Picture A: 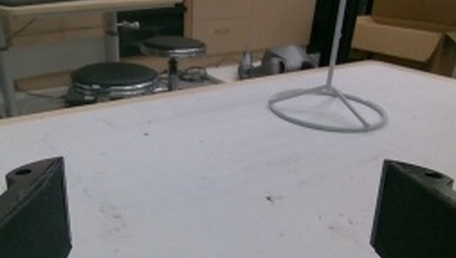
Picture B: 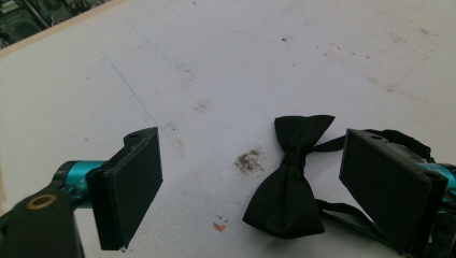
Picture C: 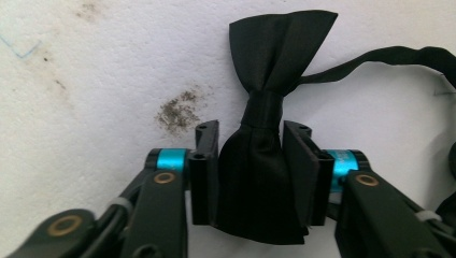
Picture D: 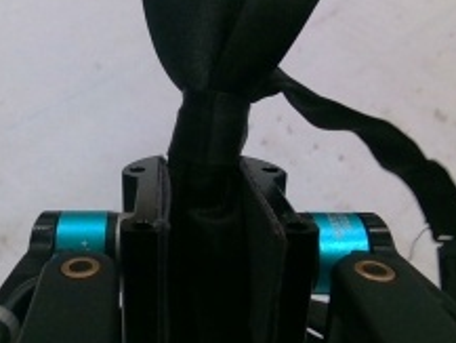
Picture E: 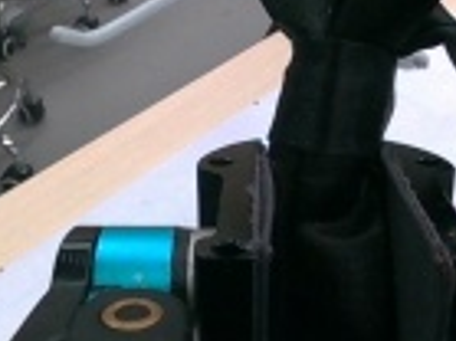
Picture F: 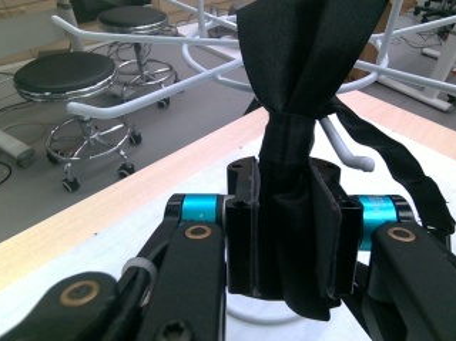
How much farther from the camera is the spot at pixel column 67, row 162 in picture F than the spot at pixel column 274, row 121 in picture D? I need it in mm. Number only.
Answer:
1028
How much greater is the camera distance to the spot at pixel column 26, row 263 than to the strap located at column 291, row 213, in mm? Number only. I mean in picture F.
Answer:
223
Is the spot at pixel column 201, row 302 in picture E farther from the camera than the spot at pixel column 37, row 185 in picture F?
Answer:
no
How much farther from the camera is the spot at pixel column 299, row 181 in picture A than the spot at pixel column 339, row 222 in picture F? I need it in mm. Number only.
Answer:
260
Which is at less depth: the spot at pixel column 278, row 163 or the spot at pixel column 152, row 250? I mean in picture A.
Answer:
spot at pixel column 152, row 250
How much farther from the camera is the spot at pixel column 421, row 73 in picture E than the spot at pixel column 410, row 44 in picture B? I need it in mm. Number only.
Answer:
270
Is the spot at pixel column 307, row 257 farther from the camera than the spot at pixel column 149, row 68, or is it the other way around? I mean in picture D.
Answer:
spot at pixel column 149, row 68
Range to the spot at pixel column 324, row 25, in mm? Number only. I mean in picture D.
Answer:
321
